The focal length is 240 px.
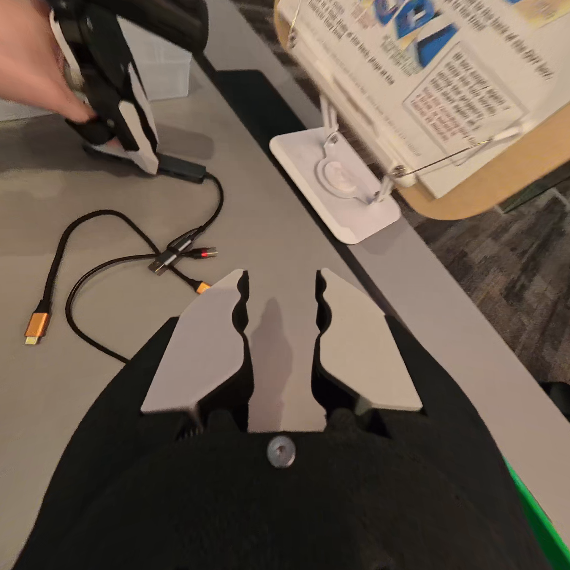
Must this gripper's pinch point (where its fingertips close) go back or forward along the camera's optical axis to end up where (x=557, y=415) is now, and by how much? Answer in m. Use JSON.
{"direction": "forward", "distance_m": 0.231}

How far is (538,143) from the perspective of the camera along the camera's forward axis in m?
0.190

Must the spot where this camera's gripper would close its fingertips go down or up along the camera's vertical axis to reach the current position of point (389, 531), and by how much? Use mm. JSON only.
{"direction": "down", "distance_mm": 48}

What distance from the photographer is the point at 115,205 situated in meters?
0.276

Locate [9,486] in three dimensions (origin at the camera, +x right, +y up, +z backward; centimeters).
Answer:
(-20.0, -14.6, -17.4)

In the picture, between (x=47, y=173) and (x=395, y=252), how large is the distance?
1.541 ft

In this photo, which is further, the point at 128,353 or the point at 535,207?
the point at 535,207

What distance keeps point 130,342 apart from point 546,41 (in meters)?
0.413

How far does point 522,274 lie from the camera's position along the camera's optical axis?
1803mm

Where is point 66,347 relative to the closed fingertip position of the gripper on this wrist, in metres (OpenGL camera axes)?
(-0.194, -0.062, -0.068)

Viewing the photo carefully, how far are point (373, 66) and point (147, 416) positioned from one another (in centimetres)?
32.9

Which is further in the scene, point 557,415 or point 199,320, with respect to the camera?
point 557,415

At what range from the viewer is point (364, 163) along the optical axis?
0.482m

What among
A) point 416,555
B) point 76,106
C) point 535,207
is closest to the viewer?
point 416,555

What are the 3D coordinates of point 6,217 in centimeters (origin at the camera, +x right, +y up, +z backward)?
(-27.5, 6.7, -23.6)

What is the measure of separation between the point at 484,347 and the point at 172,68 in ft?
2.022

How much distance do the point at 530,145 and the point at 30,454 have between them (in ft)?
1.511

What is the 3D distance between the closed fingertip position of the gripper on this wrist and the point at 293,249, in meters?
0.194

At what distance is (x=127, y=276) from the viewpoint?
252 mm

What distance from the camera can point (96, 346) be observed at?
0.218m

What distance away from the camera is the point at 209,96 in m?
0.393

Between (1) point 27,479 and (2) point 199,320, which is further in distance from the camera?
(1) point 27,479

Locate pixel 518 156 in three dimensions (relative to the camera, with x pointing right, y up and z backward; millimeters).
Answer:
(193, 106, -198)

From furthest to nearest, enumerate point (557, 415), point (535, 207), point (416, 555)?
point (535, 207) → point (557, 415) → point (416, 555)

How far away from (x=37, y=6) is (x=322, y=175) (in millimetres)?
330

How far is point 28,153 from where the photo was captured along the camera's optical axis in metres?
0.266

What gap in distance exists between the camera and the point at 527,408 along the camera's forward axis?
1.186 ft
